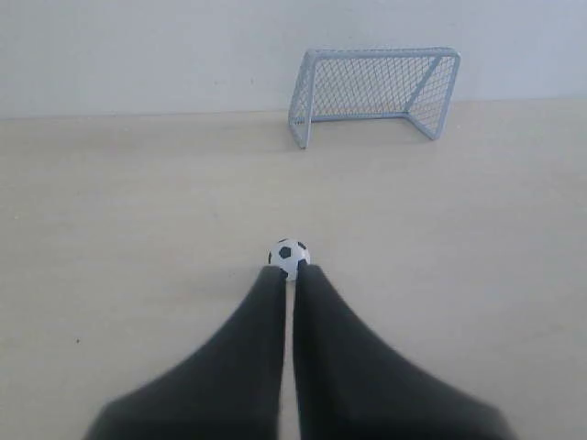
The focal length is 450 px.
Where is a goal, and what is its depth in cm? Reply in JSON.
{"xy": [377, 86], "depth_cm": 66.1}
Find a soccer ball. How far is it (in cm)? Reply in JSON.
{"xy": [289, 258], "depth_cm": 36.6}
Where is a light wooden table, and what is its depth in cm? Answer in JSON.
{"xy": [110, 229], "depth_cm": 42.6}
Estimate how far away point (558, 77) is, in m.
0.753
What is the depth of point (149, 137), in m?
0.590
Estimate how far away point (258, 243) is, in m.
0.420
